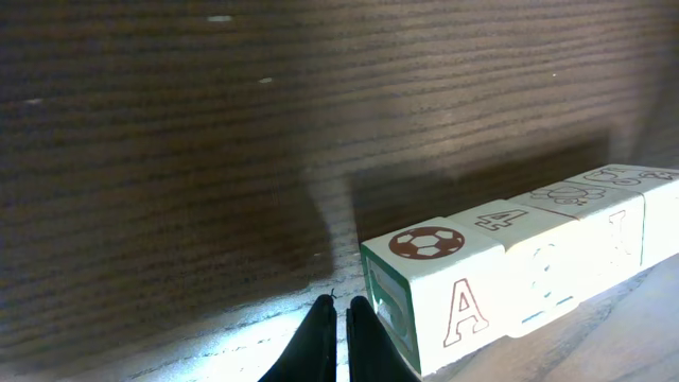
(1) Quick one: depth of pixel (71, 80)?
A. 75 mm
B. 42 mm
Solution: A.
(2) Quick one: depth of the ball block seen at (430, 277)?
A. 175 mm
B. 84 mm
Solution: B.
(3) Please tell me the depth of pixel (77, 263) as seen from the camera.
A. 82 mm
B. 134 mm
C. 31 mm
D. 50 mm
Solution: A.
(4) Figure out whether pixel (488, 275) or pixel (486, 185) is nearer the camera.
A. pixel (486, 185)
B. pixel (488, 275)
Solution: B.
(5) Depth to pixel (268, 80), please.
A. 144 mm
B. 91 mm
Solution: B.
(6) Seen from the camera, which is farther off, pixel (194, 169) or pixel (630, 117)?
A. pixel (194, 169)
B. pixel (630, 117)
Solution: B.
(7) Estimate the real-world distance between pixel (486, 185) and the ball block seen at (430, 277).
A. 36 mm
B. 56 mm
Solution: B.
